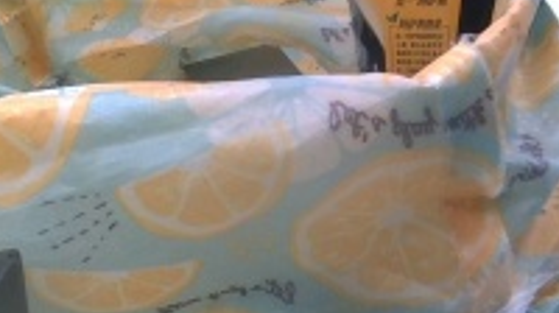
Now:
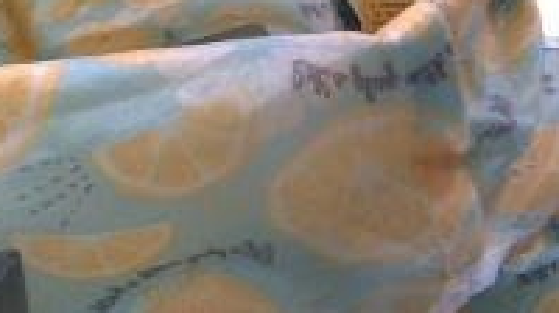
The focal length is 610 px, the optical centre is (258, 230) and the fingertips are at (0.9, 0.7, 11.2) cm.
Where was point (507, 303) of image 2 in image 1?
out of view
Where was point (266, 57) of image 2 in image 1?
[302, 97]
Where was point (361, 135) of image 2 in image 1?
[395, 178]
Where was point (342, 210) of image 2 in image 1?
[368, 251]
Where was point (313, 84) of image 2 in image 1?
[350, 127]
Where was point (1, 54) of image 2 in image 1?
[15, 68]
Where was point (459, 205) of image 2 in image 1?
[489, 249]
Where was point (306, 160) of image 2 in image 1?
[336, 202]
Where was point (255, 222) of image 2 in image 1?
[280, 261]
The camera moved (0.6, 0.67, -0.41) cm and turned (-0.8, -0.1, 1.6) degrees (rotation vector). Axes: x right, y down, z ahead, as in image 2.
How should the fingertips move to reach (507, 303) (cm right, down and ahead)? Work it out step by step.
Match in image 1: out of view, so can't triangulate
Depth by eye ≈ 16.7 cm
Right of the camera = (x - centre x) * depth / focal length = (507 - 258) * 16.7 / 610 = 6.8 cm
Down from the camera = (y - centre y) * depth / focal length = (303 - 230) * 16.7 / 610 = 2.0 cm
From the fingertips = (right, down, depth) - fingertips = (6.8, 2.0, 16.7) - (0.9, 0.7, 11.2) = (5.9, 1.3, 5.5) cm
Between the fingers? no
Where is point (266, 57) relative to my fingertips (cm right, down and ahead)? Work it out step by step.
Match in image 1: (302, 97)
Lens distortion: small
With the camera's turn undone = (302, 97) rotated by (0.8, 0.1, -1.6) degrees = (299, 87)
Shift in x = 299 - 266 = 33 px
Pixels from centre = 299 - 258 = 41 px
Depth = (focal length * move right - pixels from centre * move ahead) / shift = (610 * 0.6 - 41 * (-0.41)) / 33 = (366 - (-16.81)) / 33 = 382.81 / 33 = 11.6 cm
Right of the camera = (x - centre x) * depth / focal length = (266 - 258) * 11.6 / 610 = 0.2 cm
Down from the camera = (y - centre y) * depth / focal length = (57 - 230) * 11.6 / 610 = -3.3 cm
From the fingertips = (right, down, depth) - fingertips = (0.2, -3.3, 11.6) - (0.9, 0.7, 11.2) = (-0.7, -4.0, 0.4) cm
Between the fingers? no
